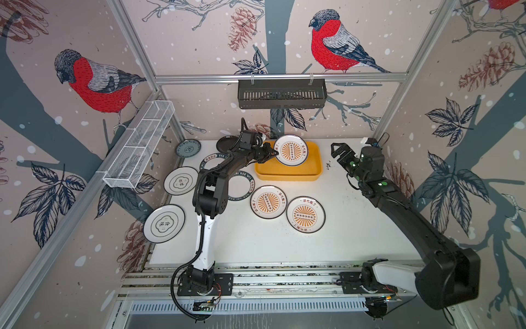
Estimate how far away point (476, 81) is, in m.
0.63
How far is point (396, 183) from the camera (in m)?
1.06
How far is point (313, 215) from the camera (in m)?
0.92
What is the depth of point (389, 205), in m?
0.53
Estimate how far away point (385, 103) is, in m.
1.07
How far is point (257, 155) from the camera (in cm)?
89.2
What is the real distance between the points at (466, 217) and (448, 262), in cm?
41.9
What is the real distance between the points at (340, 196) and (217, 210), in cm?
63.2
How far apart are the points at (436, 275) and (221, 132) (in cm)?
110.8
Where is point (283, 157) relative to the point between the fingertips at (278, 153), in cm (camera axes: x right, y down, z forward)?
2.7, 1.9, -0.1
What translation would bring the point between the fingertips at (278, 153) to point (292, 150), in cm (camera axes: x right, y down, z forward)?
7.5, -1.6, 1.6
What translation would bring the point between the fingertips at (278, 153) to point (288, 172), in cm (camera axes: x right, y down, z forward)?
5.0, 9.4, -0.9
